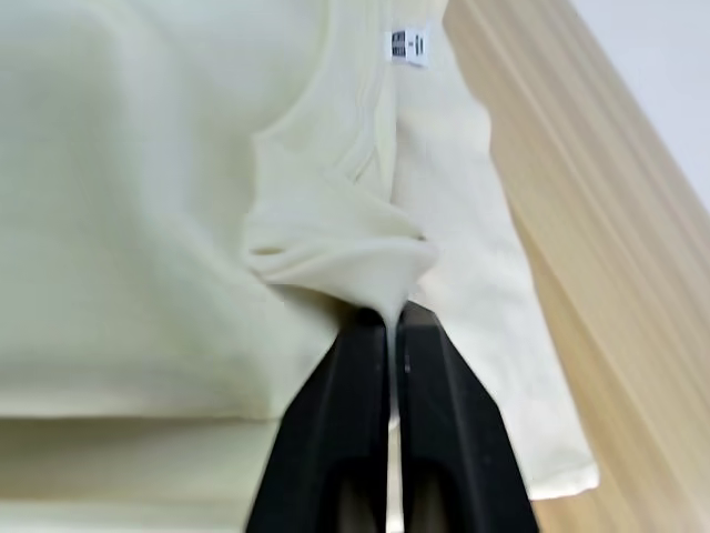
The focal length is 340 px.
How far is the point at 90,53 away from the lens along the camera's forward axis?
0.116 m

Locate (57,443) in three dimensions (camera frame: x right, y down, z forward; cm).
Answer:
(-8.6, 4.5, 9.5)

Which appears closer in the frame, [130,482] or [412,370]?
[412,370]

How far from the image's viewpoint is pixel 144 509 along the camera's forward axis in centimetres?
9.9

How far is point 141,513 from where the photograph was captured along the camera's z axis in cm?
9.9

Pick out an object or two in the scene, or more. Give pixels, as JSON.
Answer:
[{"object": "small white label", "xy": [407, 46]}]

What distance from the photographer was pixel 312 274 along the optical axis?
0.081m

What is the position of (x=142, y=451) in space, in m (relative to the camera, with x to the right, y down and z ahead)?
(-0.065, 0.049, 0.099)

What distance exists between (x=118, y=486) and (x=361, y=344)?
3.55 inches

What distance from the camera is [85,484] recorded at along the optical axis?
9.6cm

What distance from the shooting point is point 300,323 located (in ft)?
0.288

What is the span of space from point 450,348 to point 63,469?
0.113 meters

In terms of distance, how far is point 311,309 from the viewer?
0.085 metres

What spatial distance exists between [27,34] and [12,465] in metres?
0.140

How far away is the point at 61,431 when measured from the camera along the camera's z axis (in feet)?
0.312
